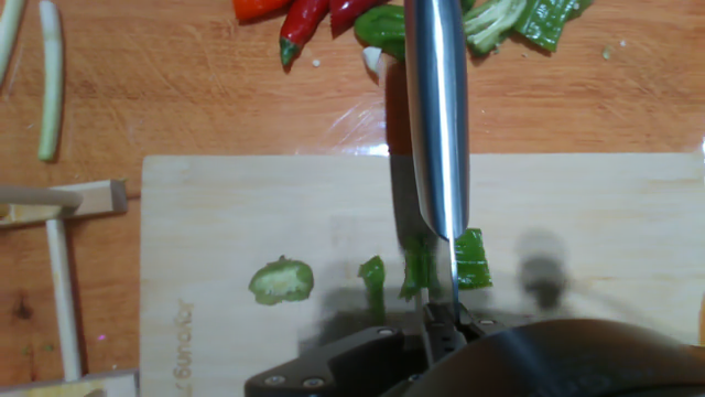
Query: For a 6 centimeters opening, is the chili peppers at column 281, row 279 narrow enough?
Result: yep
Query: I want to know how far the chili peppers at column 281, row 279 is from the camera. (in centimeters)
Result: Maybe 29.2 centimeters.
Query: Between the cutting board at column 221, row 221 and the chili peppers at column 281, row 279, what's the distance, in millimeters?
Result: Around 49 millimeters, point to point.
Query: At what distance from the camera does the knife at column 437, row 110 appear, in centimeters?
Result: That's 18.5 centimeters.
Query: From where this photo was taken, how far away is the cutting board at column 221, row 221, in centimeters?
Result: Estimated at 29.4 centimeters.
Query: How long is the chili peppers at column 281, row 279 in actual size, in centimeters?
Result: It measures roughly 3.7 centimeters.
